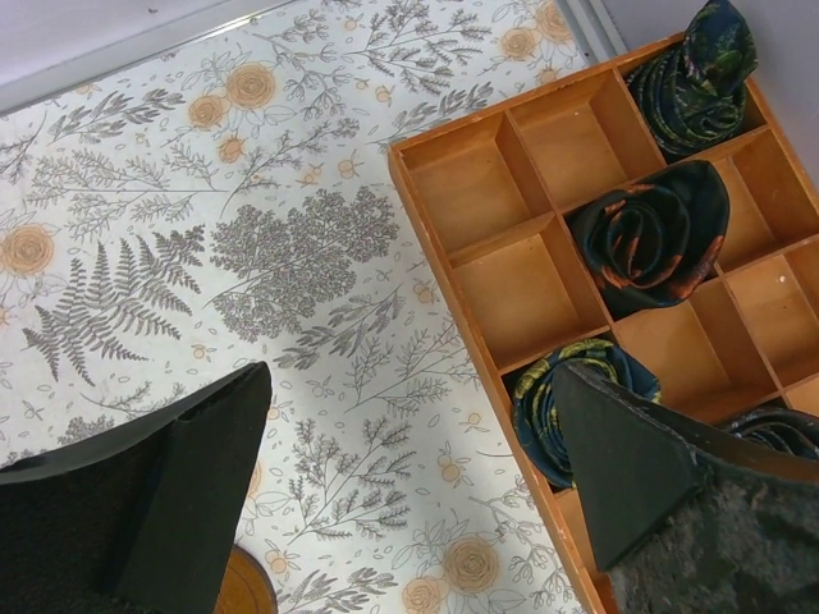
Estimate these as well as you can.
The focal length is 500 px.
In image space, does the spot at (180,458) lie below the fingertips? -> Yes.
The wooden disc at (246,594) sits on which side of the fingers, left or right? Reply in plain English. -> The wooden disc at (246,594) is positioned to the gripper's left.
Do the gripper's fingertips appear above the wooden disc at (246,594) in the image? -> Yes.
